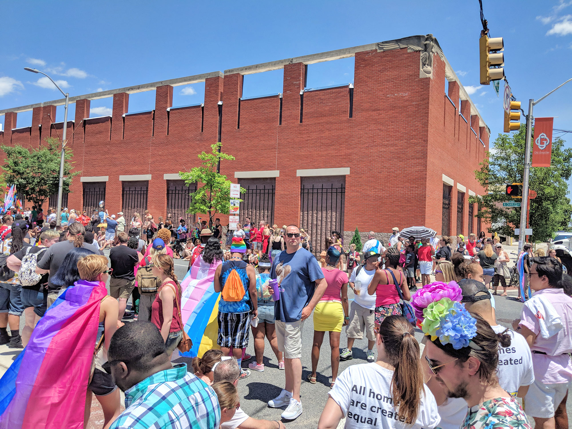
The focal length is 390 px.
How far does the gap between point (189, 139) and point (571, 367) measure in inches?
866

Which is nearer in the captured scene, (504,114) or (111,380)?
(111,380)

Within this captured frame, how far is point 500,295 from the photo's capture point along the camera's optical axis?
12.8m

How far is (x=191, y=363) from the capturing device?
219 inches

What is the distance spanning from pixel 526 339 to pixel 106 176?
26.8 m

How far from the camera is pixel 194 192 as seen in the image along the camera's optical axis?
20516mm

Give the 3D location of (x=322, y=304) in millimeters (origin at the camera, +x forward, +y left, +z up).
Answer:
(5207, -490, -1205)

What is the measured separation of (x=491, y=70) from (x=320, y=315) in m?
6.66

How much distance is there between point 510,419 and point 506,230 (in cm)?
2203

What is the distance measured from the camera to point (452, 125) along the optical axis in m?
21.7

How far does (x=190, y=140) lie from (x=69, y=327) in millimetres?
20974

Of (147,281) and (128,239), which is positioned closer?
(147,281)

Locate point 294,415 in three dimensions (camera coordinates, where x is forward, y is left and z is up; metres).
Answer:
(4.12, -0.09, -2.14)

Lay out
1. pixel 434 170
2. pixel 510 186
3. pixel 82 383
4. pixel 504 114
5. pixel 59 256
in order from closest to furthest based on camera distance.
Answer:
1. pixel 82 383
2. pixel 59 256
3. pixel 504 114
4. pixel 510 186
5. pixel 434 170

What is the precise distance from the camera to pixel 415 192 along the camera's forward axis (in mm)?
17281

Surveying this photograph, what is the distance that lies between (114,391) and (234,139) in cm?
1931

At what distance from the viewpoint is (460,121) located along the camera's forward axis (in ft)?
77.8

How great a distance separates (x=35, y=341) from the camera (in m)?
2.99

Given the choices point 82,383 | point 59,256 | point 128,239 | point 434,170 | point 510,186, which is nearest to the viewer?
point 82,383

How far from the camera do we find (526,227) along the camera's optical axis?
61.5 feet

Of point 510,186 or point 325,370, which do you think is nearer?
point 325,370

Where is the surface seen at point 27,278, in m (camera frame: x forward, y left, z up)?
(5.49, 3.66, -0.90)

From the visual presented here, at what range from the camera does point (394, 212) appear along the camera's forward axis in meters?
17.7
